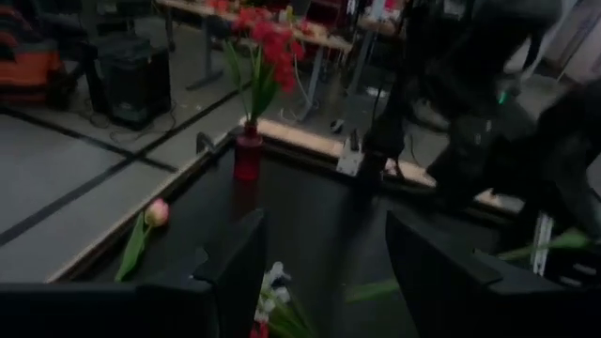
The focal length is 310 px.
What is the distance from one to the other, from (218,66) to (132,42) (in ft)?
4.70

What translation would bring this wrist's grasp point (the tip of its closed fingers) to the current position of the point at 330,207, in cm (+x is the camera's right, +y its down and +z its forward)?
(4.9, 5.6, 54.6)

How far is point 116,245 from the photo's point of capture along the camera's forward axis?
47.3 cm

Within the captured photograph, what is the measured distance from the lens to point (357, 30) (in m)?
2.49

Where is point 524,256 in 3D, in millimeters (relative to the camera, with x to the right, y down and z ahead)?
(468, 179, 634)

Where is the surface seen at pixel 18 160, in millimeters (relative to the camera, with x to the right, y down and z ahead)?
(-1714, -71, 1815)

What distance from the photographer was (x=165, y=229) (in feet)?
1.73

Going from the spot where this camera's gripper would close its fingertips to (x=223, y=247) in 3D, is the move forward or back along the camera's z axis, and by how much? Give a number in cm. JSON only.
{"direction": "back", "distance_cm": 3.5}

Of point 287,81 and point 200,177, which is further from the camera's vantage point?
point 200,177

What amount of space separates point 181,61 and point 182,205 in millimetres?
3643

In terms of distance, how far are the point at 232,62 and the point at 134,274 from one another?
38.6 cm

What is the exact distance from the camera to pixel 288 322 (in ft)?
1.31

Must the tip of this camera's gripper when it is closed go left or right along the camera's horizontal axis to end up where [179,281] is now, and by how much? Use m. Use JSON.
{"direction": "left", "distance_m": 0.034}

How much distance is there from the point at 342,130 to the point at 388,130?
7.638 ft

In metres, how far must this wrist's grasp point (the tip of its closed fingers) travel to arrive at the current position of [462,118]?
0.23

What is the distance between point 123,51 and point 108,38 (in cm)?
31.3

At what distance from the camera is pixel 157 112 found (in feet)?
8.20

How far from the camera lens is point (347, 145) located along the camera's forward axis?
0.85 meters

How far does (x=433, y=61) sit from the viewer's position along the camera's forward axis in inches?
12.24

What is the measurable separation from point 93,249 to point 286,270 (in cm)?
29.6

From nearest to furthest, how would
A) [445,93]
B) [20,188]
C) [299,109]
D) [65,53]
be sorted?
[445,93], [20,188], [65,53], [299,109]

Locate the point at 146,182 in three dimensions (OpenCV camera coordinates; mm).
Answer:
(-965, 66, 1866)

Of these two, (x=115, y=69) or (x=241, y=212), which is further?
(x=115, y=69)

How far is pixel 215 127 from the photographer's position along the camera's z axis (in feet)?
8.51

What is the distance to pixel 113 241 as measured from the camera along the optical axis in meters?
0.47

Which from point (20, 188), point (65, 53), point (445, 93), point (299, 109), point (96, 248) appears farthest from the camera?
point (299, 109)
